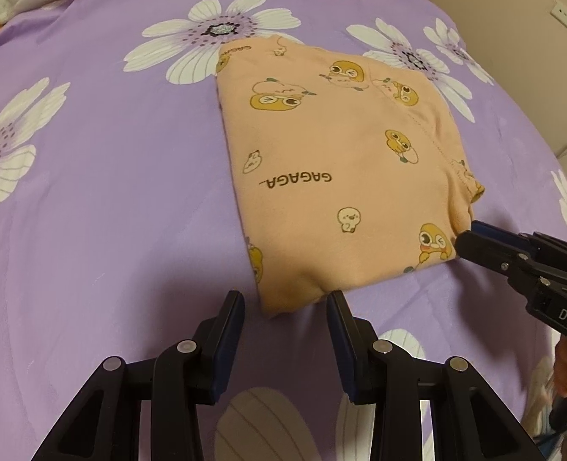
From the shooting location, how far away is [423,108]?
0.601ft

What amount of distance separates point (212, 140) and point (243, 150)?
1.29 inches

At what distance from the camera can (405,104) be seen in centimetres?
18.8

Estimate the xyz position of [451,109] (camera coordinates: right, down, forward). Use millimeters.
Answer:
(214, -156, 259)

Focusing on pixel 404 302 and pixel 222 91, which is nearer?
pixel 404 302

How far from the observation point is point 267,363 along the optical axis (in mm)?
112

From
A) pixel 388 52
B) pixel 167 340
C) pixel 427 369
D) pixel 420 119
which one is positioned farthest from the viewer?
pixel 388 52

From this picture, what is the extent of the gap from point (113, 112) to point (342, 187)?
19.5 cm

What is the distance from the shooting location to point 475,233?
0.13 meters

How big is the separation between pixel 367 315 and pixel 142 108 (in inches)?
8.80

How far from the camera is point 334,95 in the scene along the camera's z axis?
0.17m

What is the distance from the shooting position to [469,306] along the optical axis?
0.469ft

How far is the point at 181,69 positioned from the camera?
0.681ft

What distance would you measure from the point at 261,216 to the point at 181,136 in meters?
0.09

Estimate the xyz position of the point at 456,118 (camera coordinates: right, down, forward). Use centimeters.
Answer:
(21.3, -14.0, 25.1)

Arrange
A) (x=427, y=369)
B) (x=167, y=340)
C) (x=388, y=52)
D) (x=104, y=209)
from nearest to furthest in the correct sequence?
(x=427, y=369) < (x=167, y=340) < (x=104, y=209) < (x=388, y=52)

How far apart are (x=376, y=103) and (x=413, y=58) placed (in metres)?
0.24

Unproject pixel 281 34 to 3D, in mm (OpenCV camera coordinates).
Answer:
(-4, -254, 269)

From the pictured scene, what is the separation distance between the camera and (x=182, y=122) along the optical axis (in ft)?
0.56

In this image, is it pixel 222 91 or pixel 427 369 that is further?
pixel 222 91

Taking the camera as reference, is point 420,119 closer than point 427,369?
No

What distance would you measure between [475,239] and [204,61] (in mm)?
281

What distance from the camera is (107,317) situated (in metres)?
0.10
